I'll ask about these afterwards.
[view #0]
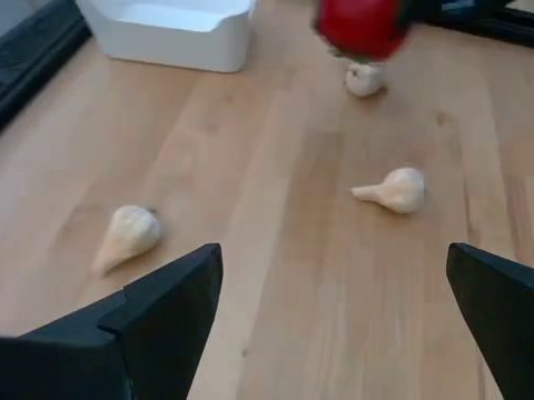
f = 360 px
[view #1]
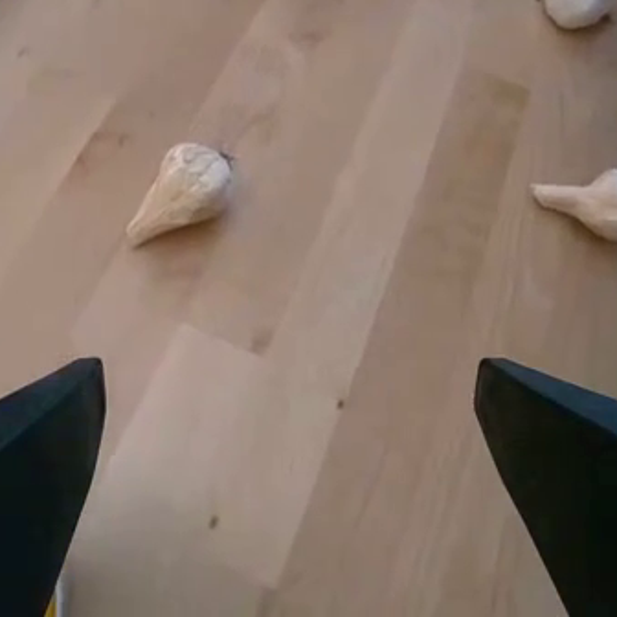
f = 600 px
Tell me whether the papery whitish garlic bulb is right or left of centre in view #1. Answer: left
